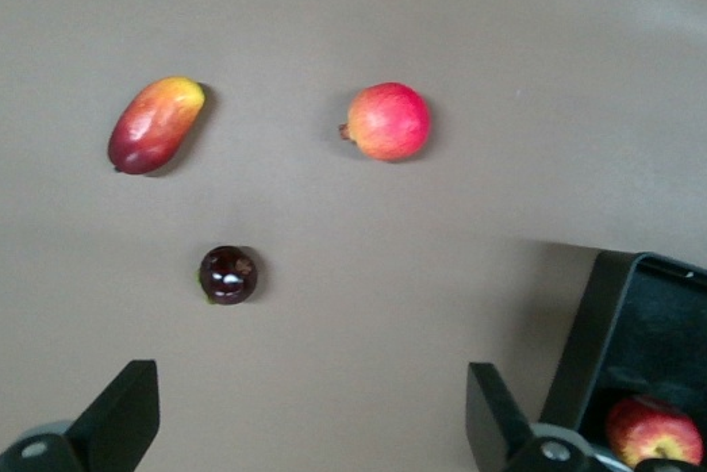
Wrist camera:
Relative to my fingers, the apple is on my right.
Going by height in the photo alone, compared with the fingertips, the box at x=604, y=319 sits higher.
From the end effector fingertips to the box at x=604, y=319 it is 369 mm.
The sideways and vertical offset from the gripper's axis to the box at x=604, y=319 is 232 mm to the right and 73 mm down.
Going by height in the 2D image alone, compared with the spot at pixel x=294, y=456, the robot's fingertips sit higher.
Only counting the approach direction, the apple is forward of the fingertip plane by 285 mm.
